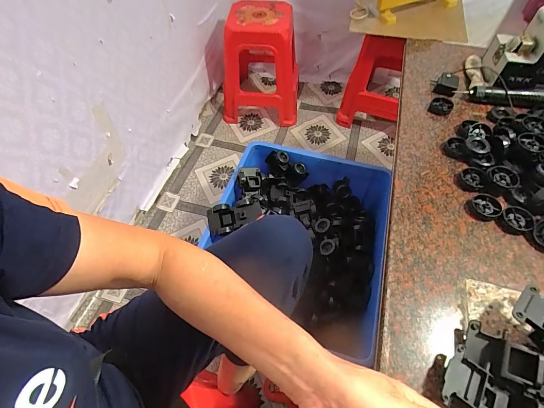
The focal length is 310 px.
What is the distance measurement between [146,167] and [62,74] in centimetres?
49.5

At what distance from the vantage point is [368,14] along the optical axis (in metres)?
1.406

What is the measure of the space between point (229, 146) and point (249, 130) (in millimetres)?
158

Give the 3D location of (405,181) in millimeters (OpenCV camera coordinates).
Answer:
(253, -44, 583)

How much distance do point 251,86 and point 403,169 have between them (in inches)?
62.06

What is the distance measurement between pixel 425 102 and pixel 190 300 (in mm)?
699

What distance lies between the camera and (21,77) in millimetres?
704

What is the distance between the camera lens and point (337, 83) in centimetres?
198.3

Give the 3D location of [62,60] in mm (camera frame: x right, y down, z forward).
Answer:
(-545, -373, 799)

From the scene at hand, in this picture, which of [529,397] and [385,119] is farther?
[385,119]

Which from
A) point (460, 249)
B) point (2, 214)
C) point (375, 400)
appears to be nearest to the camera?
point (2, 214)

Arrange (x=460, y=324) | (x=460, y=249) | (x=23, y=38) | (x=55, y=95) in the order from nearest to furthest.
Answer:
(x=460, y=324) → (x=460, y=249) → (x=23, y=38) → (x=55, y=95)

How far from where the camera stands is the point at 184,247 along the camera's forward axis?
0.348m

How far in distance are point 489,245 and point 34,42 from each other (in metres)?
1.014

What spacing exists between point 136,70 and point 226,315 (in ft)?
3.547

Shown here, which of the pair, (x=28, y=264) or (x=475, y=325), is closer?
(x=28, y=264)

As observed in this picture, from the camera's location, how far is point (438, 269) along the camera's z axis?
480 millimetres

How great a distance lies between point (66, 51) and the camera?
795 millimetres

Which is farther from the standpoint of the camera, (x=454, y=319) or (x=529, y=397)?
(x=454, y=319)

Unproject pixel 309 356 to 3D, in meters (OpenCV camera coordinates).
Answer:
(0.032, 0.129, 0.260)

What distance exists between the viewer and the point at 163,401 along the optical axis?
16.10 inches

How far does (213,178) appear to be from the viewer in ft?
4.669

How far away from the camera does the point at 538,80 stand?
0.702 metres
